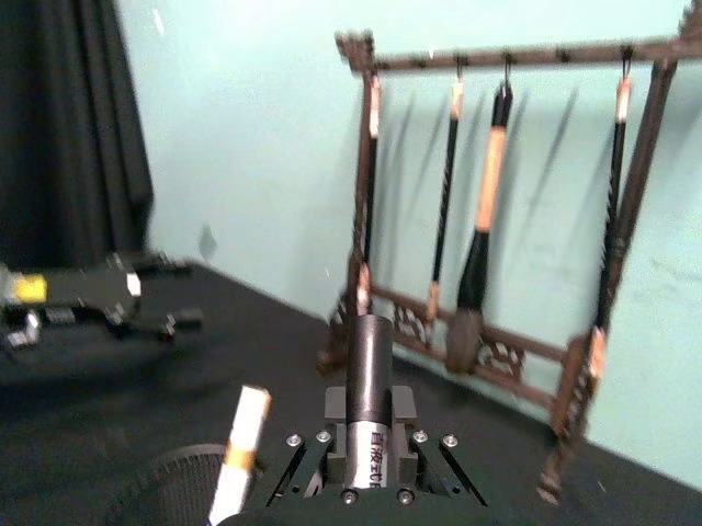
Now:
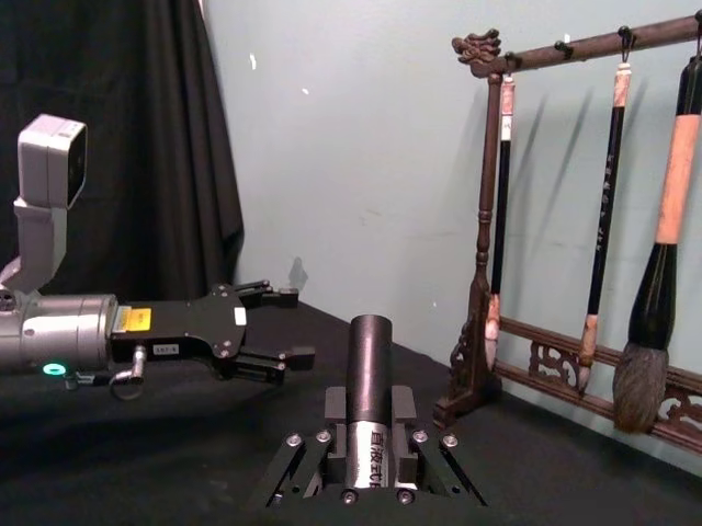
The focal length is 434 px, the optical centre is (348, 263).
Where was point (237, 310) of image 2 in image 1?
[131, 282]
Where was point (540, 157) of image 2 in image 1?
[409, 147]
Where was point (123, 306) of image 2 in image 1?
[14, 273]
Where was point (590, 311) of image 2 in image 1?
[433, 280]
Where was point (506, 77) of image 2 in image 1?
[375, 80]
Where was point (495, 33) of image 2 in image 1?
[370, 40]
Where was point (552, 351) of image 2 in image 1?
[408, 311]
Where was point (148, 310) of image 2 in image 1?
[41, 278]
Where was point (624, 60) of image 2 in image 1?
[459, 79]
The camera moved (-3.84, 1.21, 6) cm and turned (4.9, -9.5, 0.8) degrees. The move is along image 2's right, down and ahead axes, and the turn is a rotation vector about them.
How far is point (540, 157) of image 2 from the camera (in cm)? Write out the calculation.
Match in image 1: (409, 147)
Lens distortion: small
With the camera's turn undone = (409, 147) rotated by (-4.9, 9.5, -0.8) degrees = (481, 181)
Disparity in x = 481 - 540 = -59 px
Pixels from centre = 481 - 348 = 133 px
Depth = (focal length * move right - pixels from centre * move ahead) / disparity = (434 * (-3.84) - 133 * 6) / (-59) = (-1666.56 - 798) / (-59) = -2464.56 / (-59) = 41.8 cm
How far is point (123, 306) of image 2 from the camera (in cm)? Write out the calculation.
Match in image 1: (14, 273)
Lens distortion: small
With the camera's turn undone = (14, 273) rotated by (-4.9, 9.5, -0.8) degrees = (115, 311)
Disparity in x = 115 - 123 = -8 px, too small to triangulate
Estimated depth ~ 32.9 cm
